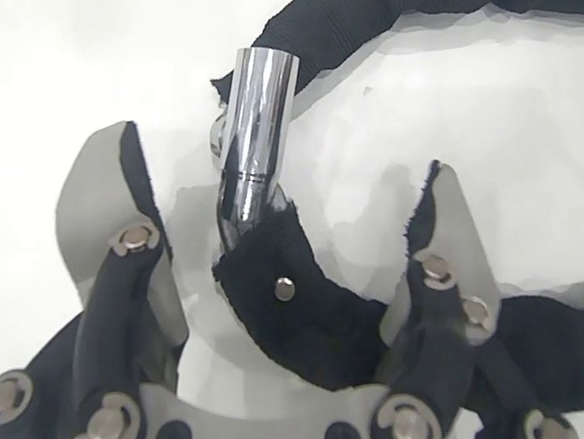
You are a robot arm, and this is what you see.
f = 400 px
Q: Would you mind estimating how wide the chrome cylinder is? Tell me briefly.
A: Approximately 0.7in.
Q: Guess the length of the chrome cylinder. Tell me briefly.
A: It's about 2.2in long.
